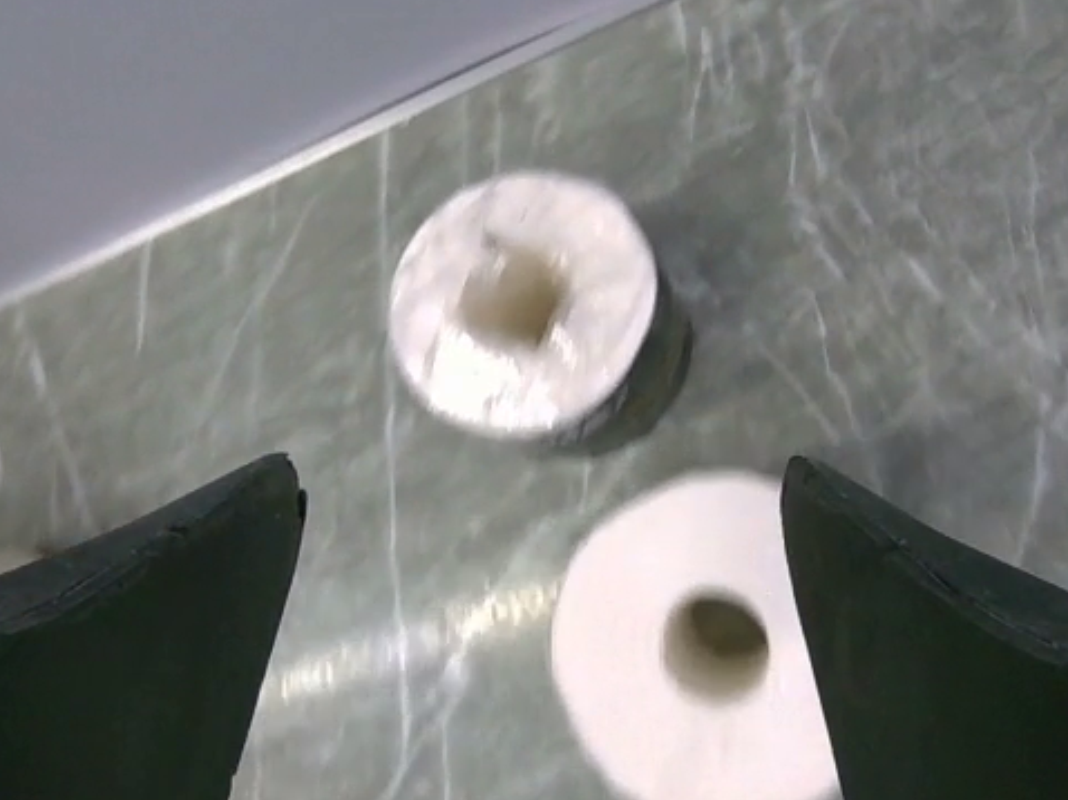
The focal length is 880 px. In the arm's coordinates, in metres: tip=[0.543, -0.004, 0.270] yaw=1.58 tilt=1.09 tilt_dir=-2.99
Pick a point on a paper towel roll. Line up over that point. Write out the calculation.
Paper towel roll: pixel (682, 675)
Going straight down, the gripper lands at: (674, 515)
Offset right in the image ≈ 0.001 m
Offset up in the image ≈ -0.052 m
Image right, in the arm's axes = (cos(yaw), sin(yaw)) = (cos(1.58), sin(1.58)) = (-0.009, 1.000)
Image up, in the arm's axes = (-sin(yaw), cos(yaw)) = (-1.000, -0.009)
Move = offset right · image right + offset up · image up = 0.001 · (-0.009, 1.000) + (-0.052) · (-1.000, -0.009) = (0.052, 0.001) m
Target = tip + move = (0.543, -0.004) + (0.052, 0.001) = (0.595, -0.003) m
Distance to move = √(0.052² + 0.001²) = 0.052 m
Lined up before moving (within 0.02 m)? 0.052 ≥ 0.02, so no
